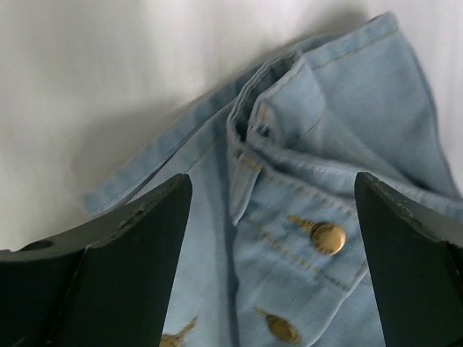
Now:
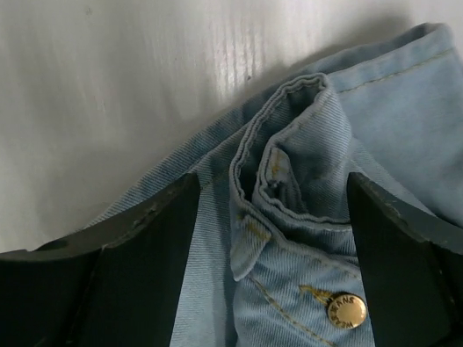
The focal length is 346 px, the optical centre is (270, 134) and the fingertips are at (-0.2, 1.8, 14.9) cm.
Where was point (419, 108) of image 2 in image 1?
[377, 81]
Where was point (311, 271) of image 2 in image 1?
[296, 201]
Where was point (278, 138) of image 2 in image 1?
[265, 95]
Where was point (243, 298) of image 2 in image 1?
[242, 237]
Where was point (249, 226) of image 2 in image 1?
[243, 161]
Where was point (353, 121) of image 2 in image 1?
[325, 92]
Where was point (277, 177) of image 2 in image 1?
[265, 122]
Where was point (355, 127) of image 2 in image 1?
[327, 99]
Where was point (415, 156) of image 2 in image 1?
[379, 125]
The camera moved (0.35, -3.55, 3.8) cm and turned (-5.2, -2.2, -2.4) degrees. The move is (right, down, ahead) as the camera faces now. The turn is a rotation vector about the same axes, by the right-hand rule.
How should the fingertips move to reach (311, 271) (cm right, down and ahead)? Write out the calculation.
In image 1: (296, 201)
Lens distortion: small
Corrected for the turn = (296, 201) rotated by (5.2, 2.2, 2.4) degrees = (307, 170)
Disparity in y = 170 − 271 = -101 px
Pixels from centre = 170 − 134 = 36 px
Depth = (focal length × move down − pixels from centre × move ahead) ÷ disparity = (346 × (-3.55) − 36 × 3.8) ÷ (-101) = (-1228.3 − 136.8) ÷ (-101) = -1365.1 ÷ (-101) = 13.5 cm
Right of the camera = (x − centre x) × depth ÷ focal length = (311 − 270) × 13.5 ÷ 346 = 1.6 cm
Down from the camera = (y − centre y) × depth ÷ focal length = (271 − 134) × 13.5 ÷ 346 = 5.3 cm
From the fingertips = (right, down, depth) − fingertips = (1.6, 5.3, 13.5) − (-0.2, 1.8, 14.9) = (1.8, 3.5, -1.4) cm
Between the fingers? maybe
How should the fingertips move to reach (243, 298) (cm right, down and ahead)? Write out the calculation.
In image 1: (242, 237)
Lens distortion: small
Corrected for the turn = (242, 237) rotated by (5.2, 2.2, 2.4) degrees = (252, 202)
Disparity in y = 202 − 298 = -96 px
Pixels from centre = 202 − 134 = 68 px
Depth = (focal length × move down − pixels from centre × move ahead) ÷ disparity = (346 × (-3.55) − 68 × 3.8) ÷ (-96) = (-1228.3 − 258.4) ÷ (-96) = -1486.7 ÷ (-96) = 15.5 cm
Right of the camera ≈ -1.2 cm
Down from the camera ≈ 7.5 cm
From the fingertips = (right, down, depth) − fingertips = (-1.2, 7.5, 15.5) − (-0.2, 1.8, 14.9) = (-1.0, 5.7, 0.6) cm
Between the fingers? no
